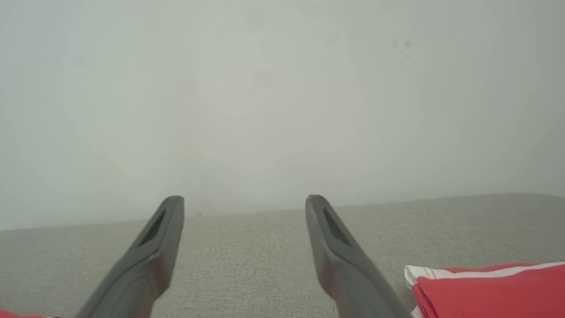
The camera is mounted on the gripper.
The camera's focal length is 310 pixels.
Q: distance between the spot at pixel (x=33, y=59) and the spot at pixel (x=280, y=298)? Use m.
about 0.595 m
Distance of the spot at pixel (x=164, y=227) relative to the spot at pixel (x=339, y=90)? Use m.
about 0.488 m
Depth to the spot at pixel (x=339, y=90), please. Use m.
about 0.536 m
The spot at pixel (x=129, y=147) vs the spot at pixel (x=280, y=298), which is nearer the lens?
the spot at pixel (x=280, y=298)
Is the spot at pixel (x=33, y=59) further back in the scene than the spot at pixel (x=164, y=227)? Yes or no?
yes
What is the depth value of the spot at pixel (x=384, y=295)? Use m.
about 0.068 m
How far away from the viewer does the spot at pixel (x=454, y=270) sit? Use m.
about 0.257 m
